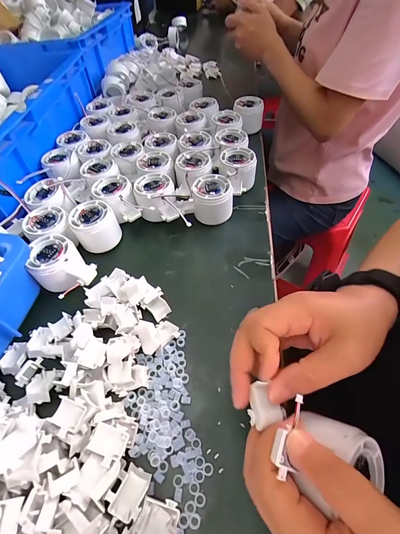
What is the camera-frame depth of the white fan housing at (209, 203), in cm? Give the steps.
Edge pixels: (212, 174), (212, 226)
Physical size across the view ≈ 7.5 cm
Size in pixels = 226 - 174 = 52 px
Focal length ≈ 270 px
Depth = focal length · physical size / size in pixels = 270 · 7.5 / 52 = 38.9 cm
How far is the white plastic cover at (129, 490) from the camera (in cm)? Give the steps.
Edge pixels: (142, 469), (116, 520)
Physical size across the view ≈ 4.6 cm
Size in pixels = √((142 - 116)² + (520 - 469)²) = 57 px
Depth = focal length · physical size / size in pixels = 270 · 4.6 / 57 = 21.8 cm
